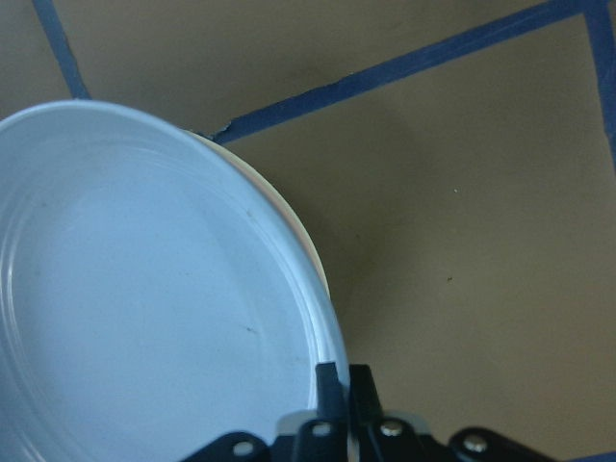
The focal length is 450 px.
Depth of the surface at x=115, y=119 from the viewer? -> Around 0.169 metres.
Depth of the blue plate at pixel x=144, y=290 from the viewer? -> Around 0.190 metres.
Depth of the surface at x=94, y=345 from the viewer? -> Around 0.201 metres.
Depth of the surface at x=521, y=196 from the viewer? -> Around 0.220 metres.
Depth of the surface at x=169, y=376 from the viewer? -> Around 0.193 metres.
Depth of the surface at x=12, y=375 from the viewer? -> Around 0.213 metres.
